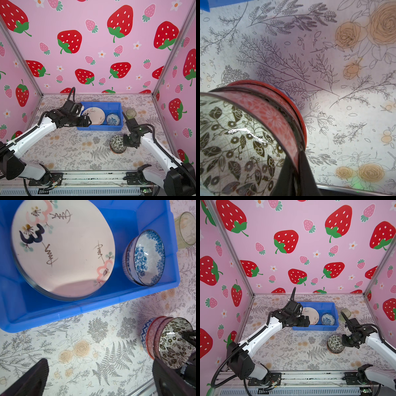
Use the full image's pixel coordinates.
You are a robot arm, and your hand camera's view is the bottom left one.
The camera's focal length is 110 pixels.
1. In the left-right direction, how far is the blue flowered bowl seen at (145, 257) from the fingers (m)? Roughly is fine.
right 0.12 m
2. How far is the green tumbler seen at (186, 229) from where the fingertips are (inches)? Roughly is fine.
15 in
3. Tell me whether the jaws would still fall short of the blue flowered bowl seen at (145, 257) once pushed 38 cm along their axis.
nope
